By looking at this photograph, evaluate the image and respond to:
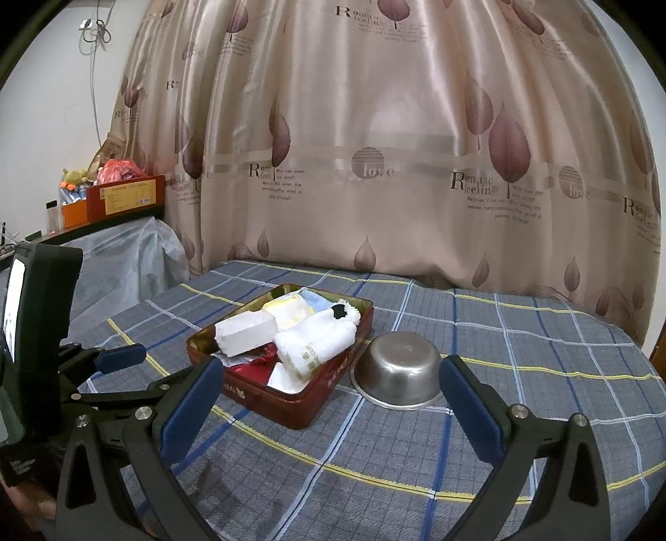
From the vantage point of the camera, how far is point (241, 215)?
2.387 ft

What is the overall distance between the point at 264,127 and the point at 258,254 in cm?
36.9

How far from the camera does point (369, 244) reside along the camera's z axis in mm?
596

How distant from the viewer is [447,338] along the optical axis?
0.382 metres

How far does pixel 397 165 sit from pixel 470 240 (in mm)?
234

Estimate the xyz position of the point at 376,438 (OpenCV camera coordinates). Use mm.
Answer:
(43, 153, 217)

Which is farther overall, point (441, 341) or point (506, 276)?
point (506, 276)

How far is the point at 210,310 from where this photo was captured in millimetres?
459

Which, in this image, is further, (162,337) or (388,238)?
(388,238)

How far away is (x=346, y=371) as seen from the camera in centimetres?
31.7

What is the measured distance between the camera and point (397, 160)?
51.6 cm

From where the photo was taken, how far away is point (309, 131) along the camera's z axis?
20.56 inches

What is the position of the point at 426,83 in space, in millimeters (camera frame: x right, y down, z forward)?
(202, -431, 401)

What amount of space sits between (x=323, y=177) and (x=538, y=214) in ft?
1.593

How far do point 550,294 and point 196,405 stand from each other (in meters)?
0.701

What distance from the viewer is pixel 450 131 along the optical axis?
429 millimetres

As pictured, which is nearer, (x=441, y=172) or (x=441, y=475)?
(x=441, y=475)
